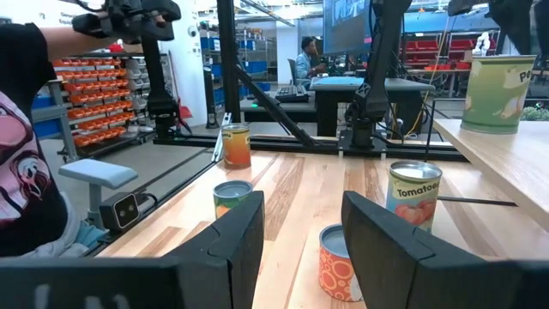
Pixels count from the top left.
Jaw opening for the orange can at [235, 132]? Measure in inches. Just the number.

2.3

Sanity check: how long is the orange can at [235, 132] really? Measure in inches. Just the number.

4.2

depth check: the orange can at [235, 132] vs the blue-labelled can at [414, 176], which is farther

orange can

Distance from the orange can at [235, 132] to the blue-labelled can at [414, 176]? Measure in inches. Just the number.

15.9

